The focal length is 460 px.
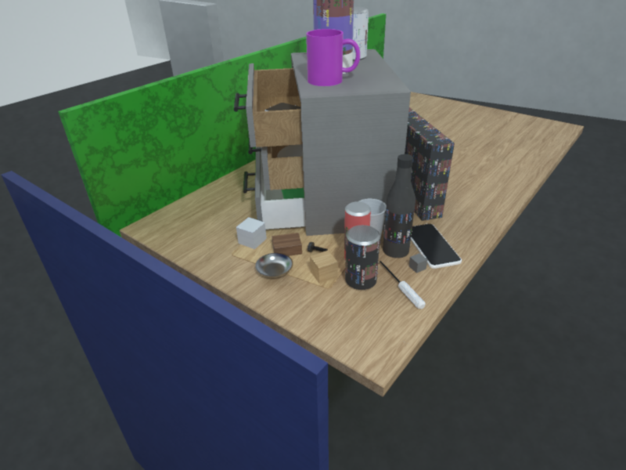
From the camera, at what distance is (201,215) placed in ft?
3.869

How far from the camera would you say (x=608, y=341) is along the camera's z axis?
1841 millimetres

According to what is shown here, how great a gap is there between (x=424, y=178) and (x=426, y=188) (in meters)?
0.023

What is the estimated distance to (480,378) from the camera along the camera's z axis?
67.38 inches

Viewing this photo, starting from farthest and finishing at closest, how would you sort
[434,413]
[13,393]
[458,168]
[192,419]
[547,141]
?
[13,393]
[434,413]
[547,141]
[458,168]
[192,419]

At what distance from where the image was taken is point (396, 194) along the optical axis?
0.933 metres

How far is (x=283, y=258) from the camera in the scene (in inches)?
39.39

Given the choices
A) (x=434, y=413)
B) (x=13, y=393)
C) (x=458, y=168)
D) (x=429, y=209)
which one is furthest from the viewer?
(x=13, y=393)

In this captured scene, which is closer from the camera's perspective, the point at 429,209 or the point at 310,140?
the point at 310,140

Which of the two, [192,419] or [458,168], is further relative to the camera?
[458,168]

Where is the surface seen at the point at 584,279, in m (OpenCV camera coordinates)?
(1.281, 0.209, 2.152)

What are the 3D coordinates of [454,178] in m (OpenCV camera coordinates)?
(0.405, -0.160, 1.304)

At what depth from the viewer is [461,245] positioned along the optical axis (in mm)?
1046

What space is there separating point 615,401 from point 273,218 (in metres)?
1.435

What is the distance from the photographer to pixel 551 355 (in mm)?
1793

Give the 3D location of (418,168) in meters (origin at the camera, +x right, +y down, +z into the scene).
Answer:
(0.254, -0.162, 1.100)

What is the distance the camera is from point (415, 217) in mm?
1146

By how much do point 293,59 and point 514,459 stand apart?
1.385m

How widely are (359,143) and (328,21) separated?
26.6cm

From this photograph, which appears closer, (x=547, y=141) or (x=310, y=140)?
(x=310, y=140)

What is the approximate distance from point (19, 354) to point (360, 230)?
5.536ft

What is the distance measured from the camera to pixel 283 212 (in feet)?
3.510

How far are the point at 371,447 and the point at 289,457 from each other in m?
0.968
